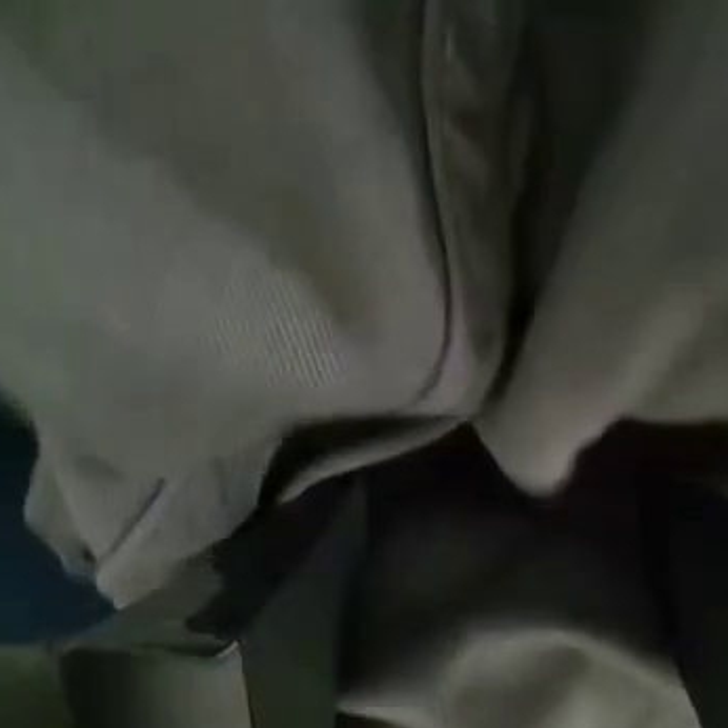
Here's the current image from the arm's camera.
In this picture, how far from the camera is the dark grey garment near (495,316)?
approx. 3 in
